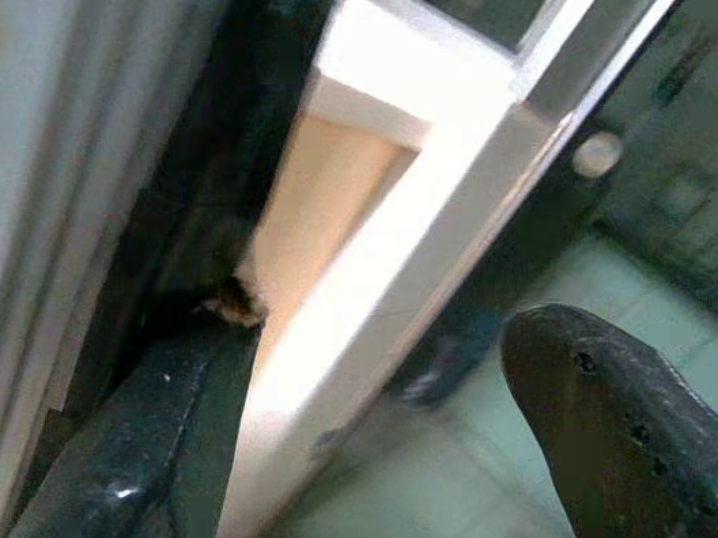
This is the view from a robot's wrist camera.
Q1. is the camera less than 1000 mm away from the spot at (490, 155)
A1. Yes.

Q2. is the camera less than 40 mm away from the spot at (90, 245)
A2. No.

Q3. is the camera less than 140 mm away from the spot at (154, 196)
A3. Yes.

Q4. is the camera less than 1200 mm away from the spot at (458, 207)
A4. Yes.

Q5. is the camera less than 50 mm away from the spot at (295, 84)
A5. No.

